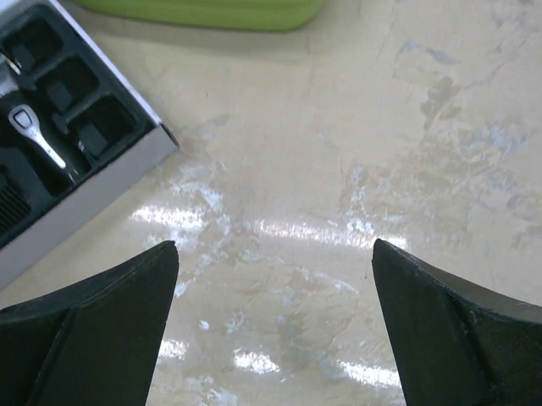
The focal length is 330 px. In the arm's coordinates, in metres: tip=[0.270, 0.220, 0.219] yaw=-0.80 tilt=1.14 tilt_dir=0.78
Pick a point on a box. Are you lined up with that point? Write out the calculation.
Box: pixel (81, 137)
Going straight down, the gripper lands at: (282, 276)
Gap right in the image ~ -0.196 m
Gap up in the image ~ 0.132 m
Image right, in the arm's axes = (cos(yaw), sin(yaw)) = (cos(-0.80), sin(-0.80)) = (0.697, -0.717)
Image up, in the arm's axes = (-sin(yaw), cos(yaw)) = (0.717, 0.697)
Move = gap right * image right + gap up * image up = -0.196 * (0.697, -0.717) + 0.132 * (0.717, 0.697) = (-0.042, 0.233) m
New position = tip + move = (0.270, 0.220) + (-0.042, 0.233) = (0.228, 0.453) m
Length of the move = sqrt((-0.042)**2 + 0.233**2) = 0.237 m
Lined up (within 0.02 m)? 0.237 >= 0.02, so no
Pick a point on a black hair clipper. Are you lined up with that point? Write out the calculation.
Black hair clipper: pixel (59, 164)
Going straight down, the gripper lands at: (282, 276)
Gap right in the image ~ -0.215 m
Gap up in the image ~ 0.104 m
Image right, in the arm's axes = (cos(yaw), sin(yaw)) = (cos(-0.80), sin(-0.80)) = (0.697, -0.717)
Image up, in the arm's axes = (-sin(yaw), cos(yaw)) = (0.717, 0.697)
Move = gap right * image right + gap up * image up = -0.215 * (0.697, -0.717) + 0.104 * (0.717, 0.697) = (-0.075, 0.227) m
New position = tip + move = (0.270, 0.220) + (-0.075, 0.227) = (0.195, 0.447) m
Length of the move = sqrt((-0.075)**2 + 0.227**2) = 0.239 m
Lined up (within 0.02 m)? 0.239 >= 0.02, so no
